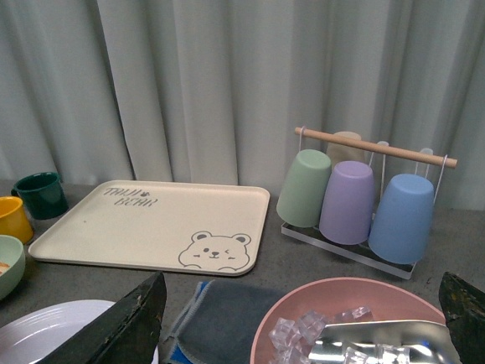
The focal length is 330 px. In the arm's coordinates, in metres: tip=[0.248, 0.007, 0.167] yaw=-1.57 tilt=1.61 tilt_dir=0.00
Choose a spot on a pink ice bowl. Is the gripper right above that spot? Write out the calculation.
Pink ice bowl: pixel (343, 293)
Where the gripper would land: below the image
Error right in the image ≈ 0.068 m
Error up in the image ≈ 0.198 m
Image right, in the arm's axes = (cos(yaw), sin(yaw)) = (cos(-1.57), sin(-1.57)) = (0.001, -1.000)
Image up, in the arm's axes = (-sin(yaw), cos(yaw)) = (1.000, 0.001)
Move = error right × image right + error up × image up = 0.068 × (0.001, -1.000) + 0.198 × (1.000, 0.001) = (0.198, -0.068) m
Target = tip + move = (0.248, 0.007) + (0.198, -0.068) = (0.446, -0.061) m
Length of the move = √(0.198² + (-0.068)²) = 0.209 m
Lined up (within 0.02 m)? 0.209 ≥ 0.02, so no
